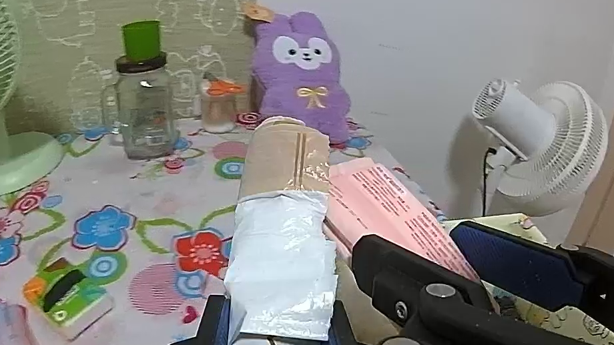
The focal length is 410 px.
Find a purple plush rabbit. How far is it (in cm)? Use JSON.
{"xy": [300, 77], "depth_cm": 56.9}
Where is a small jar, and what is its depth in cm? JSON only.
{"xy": [220, 104], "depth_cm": 60.4}
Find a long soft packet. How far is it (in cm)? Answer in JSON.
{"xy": [283, 264], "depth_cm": 12.0}
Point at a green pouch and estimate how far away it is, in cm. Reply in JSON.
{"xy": [67, 297], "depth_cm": 31.1}
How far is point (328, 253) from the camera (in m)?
0.12
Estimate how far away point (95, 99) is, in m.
0.63
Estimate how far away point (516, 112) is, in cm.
62.7
